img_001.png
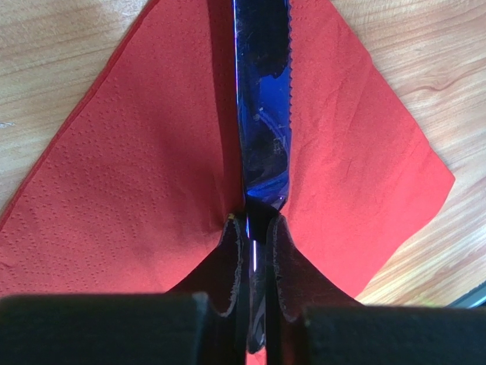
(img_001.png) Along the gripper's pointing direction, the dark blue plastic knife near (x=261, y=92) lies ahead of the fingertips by 11 millimeters.
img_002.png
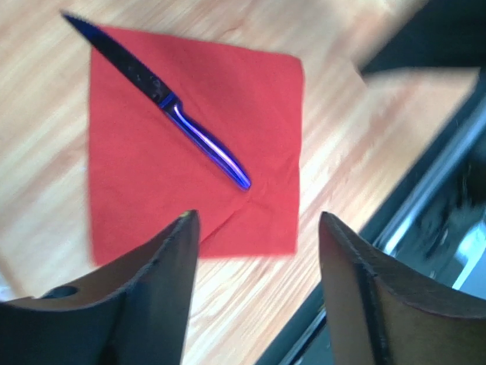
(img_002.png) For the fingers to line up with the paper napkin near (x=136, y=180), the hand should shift 110 millimeters to the left.
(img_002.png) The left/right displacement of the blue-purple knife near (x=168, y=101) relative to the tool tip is 84 millimeters to the left.
